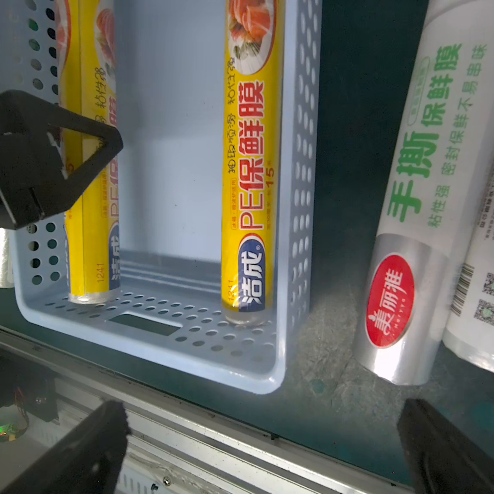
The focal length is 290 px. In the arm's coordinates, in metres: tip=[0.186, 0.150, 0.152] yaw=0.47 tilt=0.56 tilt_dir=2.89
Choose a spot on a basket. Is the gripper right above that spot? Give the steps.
Basket: pixel (172, 330)
Where the gripper would land: (335, 307)
Gap right in the picture ≈ -0.110 m
Gap up in the picture ≈ -0.016 m
Picture right, in the arm's axes = (cos(yaw), sin(yaw)) = (cos(0.47), sin(0.47)) = (0.892, 0.453)
Picture up, in the arm's axes = (-sin(yaw), cos(yaw)) = (-0.453, 0.892)
Move = gap right · picture right + gap up · picture up = -0.110 · (0.892, 0.453) + (-0.016) · (-0.453, 0.892) = (-0.091, -0.064) m
New position = tip + move = (0.186, 0.150) + (-0.091, -0.064) = (0.095, 0.086) m
Length of the move = √((-0.091)² + (-0.064)²) = 0.111 m
Lined up (within 0.02 m)? 0.111 ≥ 0.02, so no
